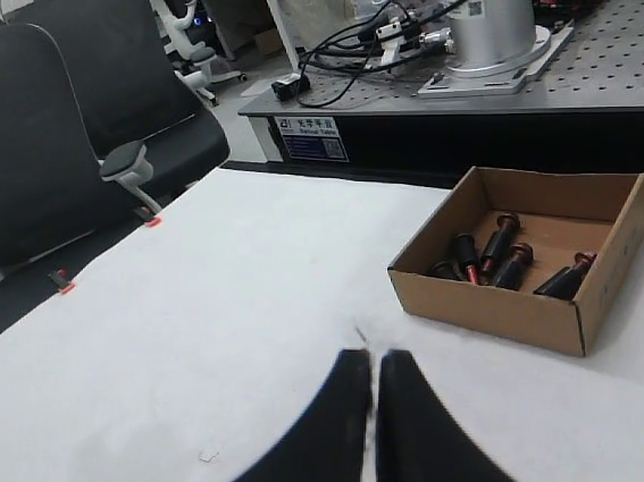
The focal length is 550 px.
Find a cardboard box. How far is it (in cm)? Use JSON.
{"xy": [582, 212], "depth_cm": 47.8}
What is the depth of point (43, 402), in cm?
52.8
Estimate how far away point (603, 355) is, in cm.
37.0
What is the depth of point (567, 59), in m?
0.619
